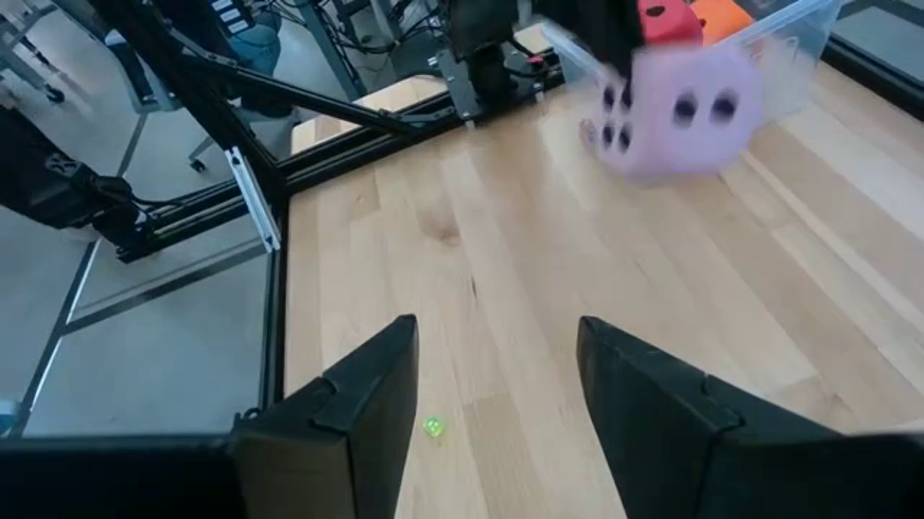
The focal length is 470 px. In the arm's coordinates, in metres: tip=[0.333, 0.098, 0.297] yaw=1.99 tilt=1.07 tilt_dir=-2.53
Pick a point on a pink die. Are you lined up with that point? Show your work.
Pink die: pixel (674, 124)
Going straight down, the gripper lands: below the image
Offset right in the image ≈ 0.099 m
Offset up in the image ≈ 0.222 m
Image right, in the arm's axes = (cos(yaw), sin(yaw)) = (cos(1.99), sin(1.99)) = (-0.407, 0.913)
Image up, in the arm's axes = (-sin(yaw), cos(yaw)) = (-0.913, -0.407)
Move = offset right × image right + offset up × image up = 0.099 × (-0.407, 0.913) + 0.222 × (-0.913, -0.407) = (-0.243, 0.000) m
Goal = tip + move = (0.333, 0.098) + (-0.243, 0.000) = (0.090, 0.098) m
Length of the move = √((-0.243)² + 0.000²) = 0.243 m
Lined up (within 0.02 m)? 0.243 ≥ 0.02, so no
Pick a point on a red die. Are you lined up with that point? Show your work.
Red die: pixel (672, 26)
Going straight down, the gripper lands: below the image
Offset right in the image ≈ 0.135 m
Offset up in the image ≈ 0.362 m
Image right, in the arm's axes = (cos(yaw), sin(yaw)) = (cos(1.99), sin(1.99)) = (-0.407, 0.913)
Image up, in the arm's axes = (-sin(yaw), cos(yaw)) = (-0.913, -0.407)
Move = offset right × image right + offset up × image up = 0.135 × (-0.407, 0.913) + 0.362 × (-0.913, -0.407) = (-0.385, -0.024) m
Goal = tip + move = (0.333, 0.098) + (-0.385, -0.024) = (-0.052, 0.074) m
Length of the move = √((-0.385)² + (-0.024)²) = 0.386 m
Lined up (within 0.02 m)? 0.386 ≥ 0.02, so no
